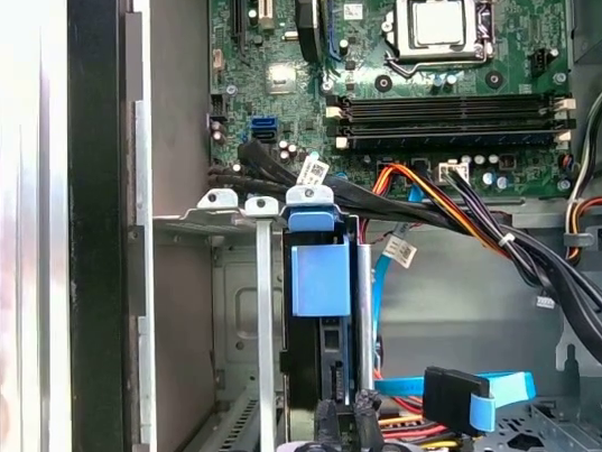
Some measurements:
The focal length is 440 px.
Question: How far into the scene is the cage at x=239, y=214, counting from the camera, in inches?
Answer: 7.1in.

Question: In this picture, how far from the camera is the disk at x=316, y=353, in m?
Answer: 0.165m.

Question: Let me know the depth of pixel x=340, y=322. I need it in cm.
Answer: 16.4cm.

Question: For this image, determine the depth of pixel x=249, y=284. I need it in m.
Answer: 0.317m.

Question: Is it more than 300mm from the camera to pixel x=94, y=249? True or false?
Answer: False.

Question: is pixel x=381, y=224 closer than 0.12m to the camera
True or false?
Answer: False.

